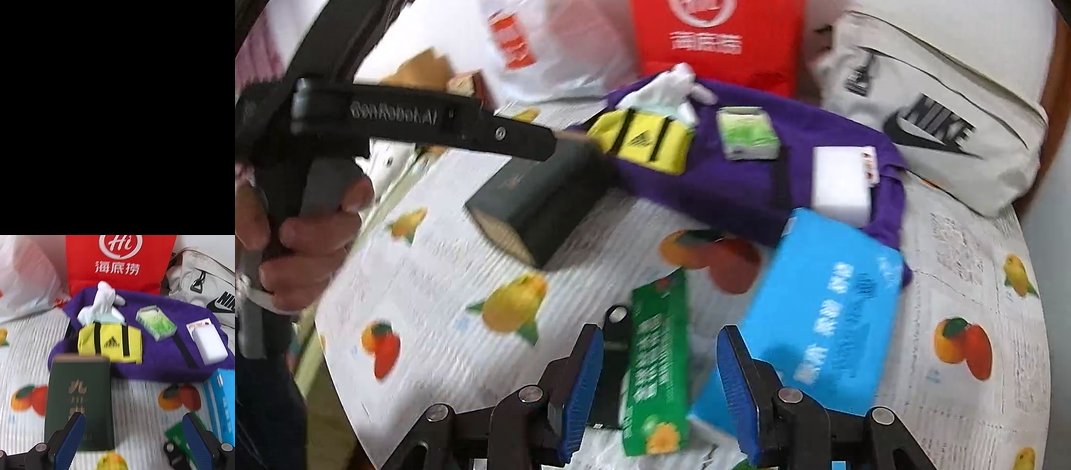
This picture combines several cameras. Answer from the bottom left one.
Operator: Is the spot at (214,329) located more distant from the camera compared to the striped tablecloth at pixel (136,405)? Write 1 for yes and 0 for no.
Robot: 1
Operator: So is the spot at (219,467) further from the camera than 3 centimeters, would you say? Write 1 for yes and 0 for no.
Robot: 1
Operator: The spot at (25,329) — depth, in centimeters?
Robot: Around 31 centimeters.
Operator: Camera distance of the spot at (120,428), in centimeters?
Robot: Around 21 centimeters.
Operator: what is distance of the spot at (85,415) to the camera
(in centimeters)
Robot: 16 centimeters.
Operator: How far into the scene is the spot at (21,313), counting from the camera, in centimeters?
Robot: Its depth is about 30 centimeters.
Operator: I want to know how far the striped tablecloth at pixel (136,405) is from the spot at (25,329). (in centimeters)
Robot: The distance is about 28 centimeters.
